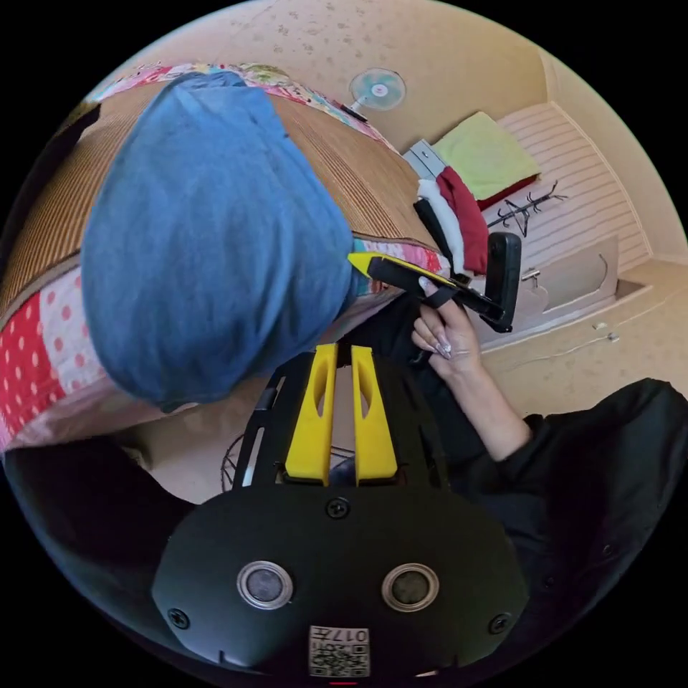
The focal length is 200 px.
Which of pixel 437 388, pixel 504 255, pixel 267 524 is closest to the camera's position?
pixel 267 524

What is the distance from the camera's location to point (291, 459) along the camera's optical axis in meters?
0.063

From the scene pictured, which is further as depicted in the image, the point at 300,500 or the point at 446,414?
the point at 446,414

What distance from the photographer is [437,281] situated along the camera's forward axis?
19.0 cm

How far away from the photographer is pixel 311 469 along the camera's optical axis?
0.061 metres

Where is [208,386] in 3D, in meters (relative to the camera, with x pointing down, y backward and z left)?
(0.041, -0.200, 0.161)

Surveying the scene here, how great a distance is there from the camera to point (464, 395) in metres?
0.243

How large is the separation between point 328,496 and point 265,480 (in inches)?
0.91

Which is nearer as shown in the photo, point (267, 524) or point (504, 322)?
point (267, 524)

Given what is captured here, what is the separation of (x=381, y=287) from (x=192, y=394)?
1.025 feet

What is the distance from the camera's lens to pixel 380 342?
42.7cm

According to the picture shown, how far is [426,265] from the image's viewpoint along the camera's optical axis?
0.432 m

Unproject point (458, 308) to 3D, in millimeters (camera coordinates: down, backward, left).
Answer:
(-48, -207, -125)

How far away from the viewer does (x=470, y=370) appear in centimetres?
22.8

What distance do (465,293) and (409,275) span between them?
0.066 m

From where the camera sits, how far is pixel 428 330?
24.1cm

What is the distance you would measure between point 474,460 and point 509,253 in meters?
0.288

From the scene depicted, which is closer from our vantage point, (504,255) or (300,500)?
(300,500)

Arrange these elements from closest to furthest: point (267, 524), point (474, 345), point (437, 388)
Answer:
point (267, 524) < point (474, 345) < point (437, 388)

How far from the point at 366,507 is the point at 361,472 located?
15 millimetres

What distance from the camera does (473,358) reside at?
0.224 meters

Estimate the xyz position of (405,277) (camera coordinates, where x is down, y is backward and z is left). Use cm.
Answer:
(-7.5, -19.6, -6.0)
